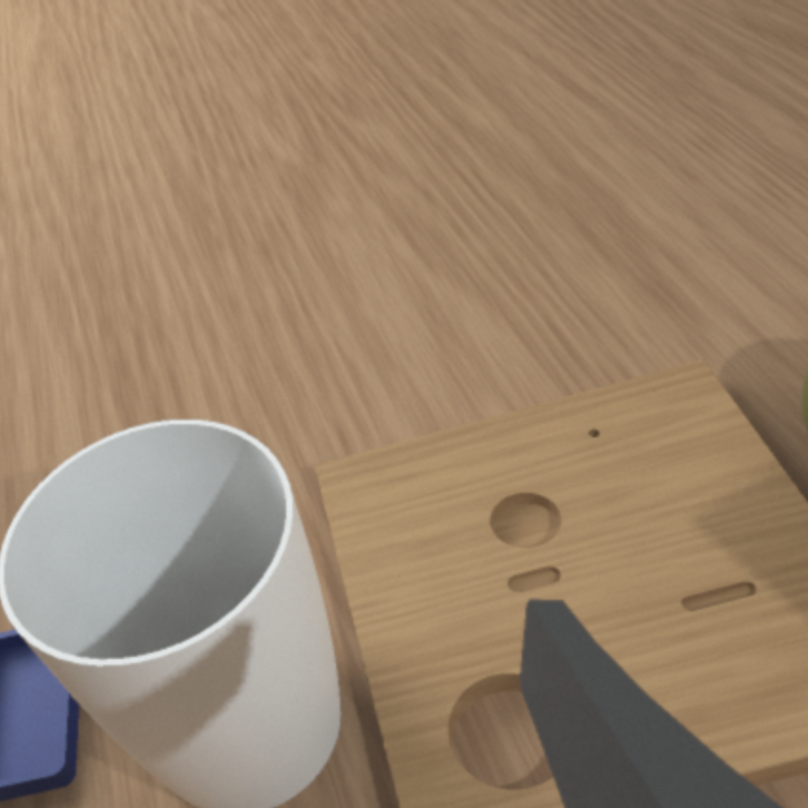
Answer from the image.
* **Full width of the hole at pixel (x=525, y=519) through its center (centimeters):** 2.7
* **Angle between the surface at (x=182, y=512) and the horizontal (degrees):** 88
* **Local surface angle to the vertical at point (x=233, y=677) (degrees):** 1
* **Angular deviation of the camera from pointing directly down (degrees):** 46
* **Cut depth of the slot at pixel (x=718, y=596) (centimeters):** 0.3
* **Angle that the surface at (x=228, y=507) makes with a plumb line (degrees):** 2
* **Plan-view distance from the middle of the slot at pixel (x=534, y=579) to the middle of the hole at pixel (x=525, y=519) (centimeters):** 2.8
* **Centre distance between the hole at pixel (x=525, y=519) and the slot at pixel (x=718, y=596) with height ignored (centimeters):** 7.3
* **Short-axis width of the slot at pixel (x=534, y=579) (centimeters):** 0.8
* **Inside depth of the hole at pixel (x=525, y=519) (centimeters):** 0.7
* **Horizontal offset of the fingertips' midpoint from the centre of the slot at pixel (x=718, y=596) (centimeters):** 16.0
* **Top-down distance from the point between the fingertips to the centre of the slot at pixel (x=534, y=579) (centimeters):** 13.6
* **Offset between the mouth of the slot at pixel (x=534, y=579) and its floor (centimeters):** 0.3
